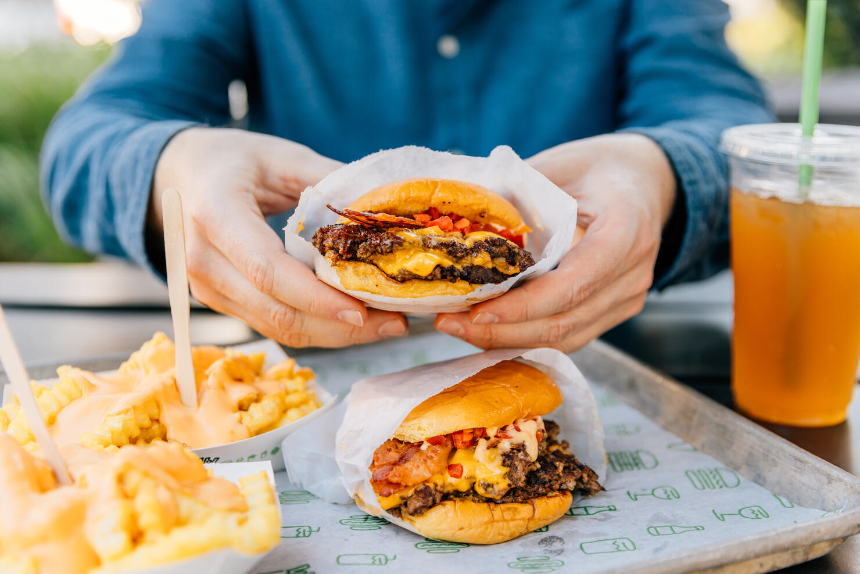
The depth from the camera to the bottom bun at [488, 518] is 17.7 inches.
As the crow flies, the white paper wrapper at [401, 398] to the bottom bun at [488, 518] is 2.8 inches.
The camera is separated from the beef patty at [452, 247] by 17.9 inches.
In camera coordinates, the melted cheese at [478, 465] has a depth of 18.4 inches.
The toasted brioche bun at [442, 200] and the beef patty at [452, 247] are 1.2 inches apart.
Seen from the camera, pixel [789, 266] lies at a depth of 21.1 inches.
